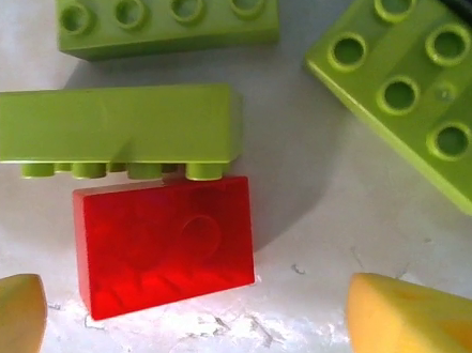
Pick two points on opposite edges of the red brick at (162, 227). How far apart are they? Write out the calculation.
True size: about 3.2 cm
Opposite edges: (157, 185), (173, 301)
Size in the image = sqrt((173 - 157)^2 + (301 - 185)^2) = 117 px
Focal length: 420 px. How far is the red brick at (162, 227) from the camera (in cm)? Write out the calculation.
Distance = focal length * true size / size in the image = 420 * 3.2 / 117 = 11.5 cm
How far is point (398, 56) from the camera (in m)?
0.10
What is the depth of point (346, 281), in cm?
12.5
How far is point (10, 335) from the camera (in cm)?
7.7
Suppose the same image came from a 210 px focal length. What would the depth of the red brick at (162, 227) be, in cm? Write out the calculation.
Distance = focal length * true size / size in the image = 210 * 3.2 / 117 = 5.7 cm
